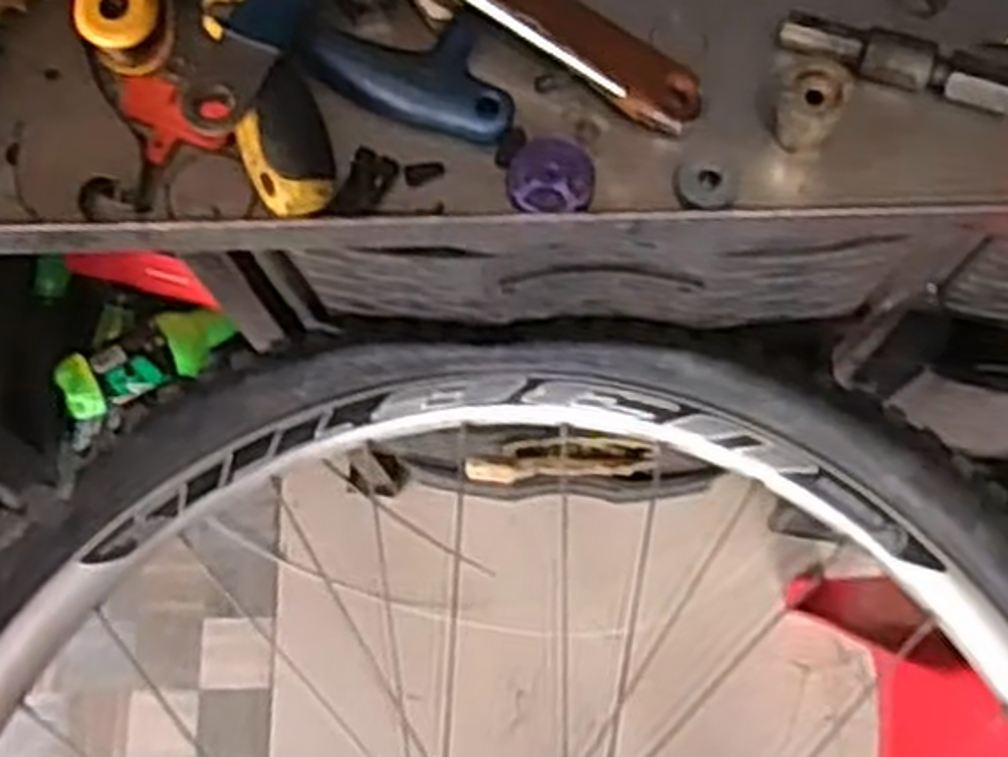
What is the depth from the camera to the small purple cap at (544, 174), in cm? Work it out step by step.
Edge pixels: (504, 174), (596, 174)
True span across the view ≈ 3.6 cm
Span in pixels = 596 - 504 = 92 px
Focal length ≈ 1280 px
Distance = focal length · true span / span in pixels = 1280 · 3.6 / 92 = 50.1 cm
